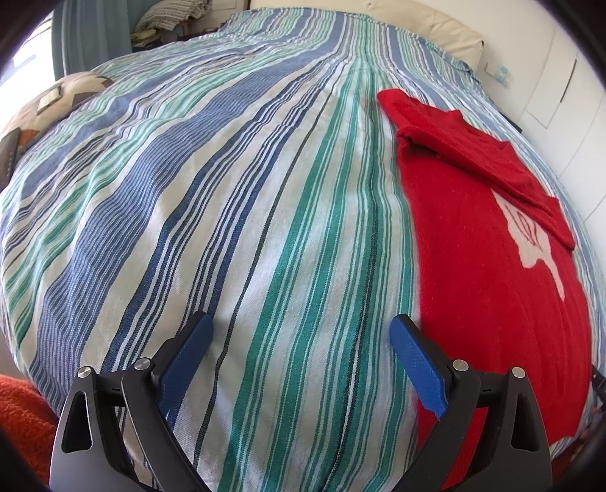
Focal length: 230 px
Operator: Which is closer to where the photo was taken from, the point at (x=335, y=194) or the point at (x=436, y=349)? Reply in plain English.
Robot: Between the point at (x=335, y=194) and the point at (x=436, y=349), the one closer to the camera is the point at (x=436, y=349).
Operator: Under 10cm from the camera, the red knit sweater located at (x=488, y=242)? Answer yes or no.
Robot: No
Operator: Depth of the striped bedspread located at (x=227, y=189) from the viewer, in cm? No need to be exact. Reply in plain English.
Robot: The striped bedspread located at (x=227, y=189) has a depth from the camera of 14cm.
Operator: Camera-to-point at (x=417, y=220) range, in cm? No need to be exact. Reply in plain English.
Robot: In camera coordinates, the point at (x=417, y=220) has a depth of 14cm.
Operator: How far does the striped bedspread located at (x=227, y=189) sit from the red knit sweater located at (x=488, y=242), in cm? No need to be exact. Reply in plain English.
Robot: In the real scene, the red knit sweater located at (x=488, y=242) and the striped bedspread located at (x=227, y=189) are separated by 19cm, point to point.
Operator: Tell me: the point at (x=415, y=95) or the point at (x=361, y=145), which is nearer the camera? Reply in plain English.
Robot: Of the point at (x=415, y=95) and the point at (x=361, y=145), the one in front from the camera's view is the point at (x=361, y=145).
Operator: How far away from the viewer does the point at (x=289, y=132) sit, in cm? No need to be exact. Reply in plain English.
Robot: The estimated depth of the point at (x=289, y=132) from the camera is 18cm.
